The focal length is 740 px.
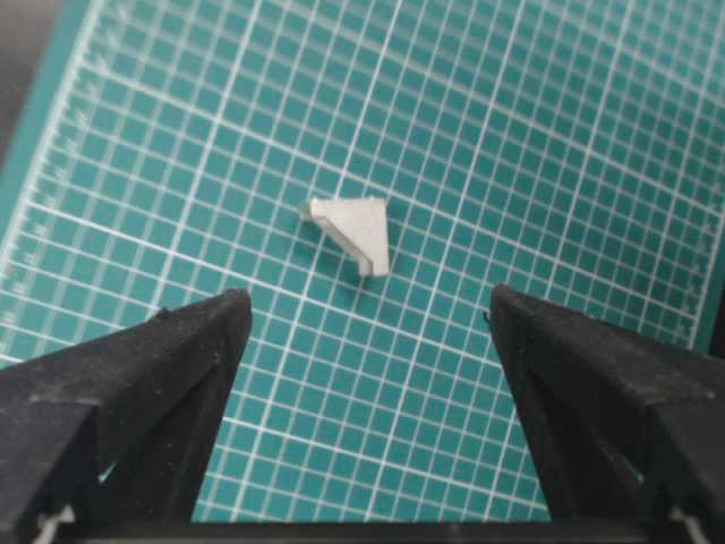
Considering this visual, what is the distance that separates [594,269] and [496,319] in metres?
0.164

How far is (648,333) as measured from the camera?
1.018ft

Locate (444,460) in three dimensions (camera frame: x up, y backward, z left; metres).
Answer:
(-0.067, -0.278, -0.033)

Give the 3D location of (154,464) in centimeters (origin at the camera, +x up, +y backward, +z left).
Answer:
(-3.0, -12.1, 3.4)

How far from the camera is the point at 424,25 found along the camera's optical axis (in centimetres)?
27.4

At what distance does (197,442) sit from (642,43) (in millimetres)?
265

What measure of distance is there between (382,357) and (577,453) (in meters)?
0.151

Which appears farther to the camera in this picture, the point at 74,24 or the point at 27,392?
the point at 74,24

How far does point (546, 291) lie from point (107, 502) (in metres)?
0.214

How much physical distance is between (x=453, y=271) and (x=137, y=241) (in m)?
0.115

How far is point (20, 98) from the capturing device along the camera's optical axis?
22.9 centimetres

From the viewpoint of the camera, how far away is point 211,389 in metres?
0.133

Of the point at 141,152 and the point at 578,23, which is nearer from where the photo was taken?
the point at 141,152

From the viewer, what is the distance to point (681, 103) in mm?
315

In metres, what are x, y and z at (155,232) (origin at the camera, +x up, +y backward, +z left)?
(0.017, -0.244, 0.067)

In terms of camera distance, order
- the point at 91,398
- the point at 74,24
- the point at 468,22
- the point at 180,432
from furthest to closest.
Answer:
1. the point at 468,22
2. the point at 74,24
3. the point at 180,432
4. the point at 91,398

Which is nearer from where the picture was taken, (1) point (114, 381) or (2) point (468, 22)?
(1) point (114, 381)

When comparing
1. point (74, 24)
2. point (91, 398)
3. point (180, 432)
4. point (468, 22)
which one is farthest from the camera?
point (468, 22)

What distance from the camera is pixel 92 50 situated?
0.774 feet

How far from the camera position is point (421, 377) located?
0.275 metres

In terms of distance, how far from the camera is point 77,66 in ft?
0.769

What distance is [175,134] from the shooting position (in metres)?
0.246

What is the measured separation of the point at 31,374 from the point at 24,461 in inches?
0.83
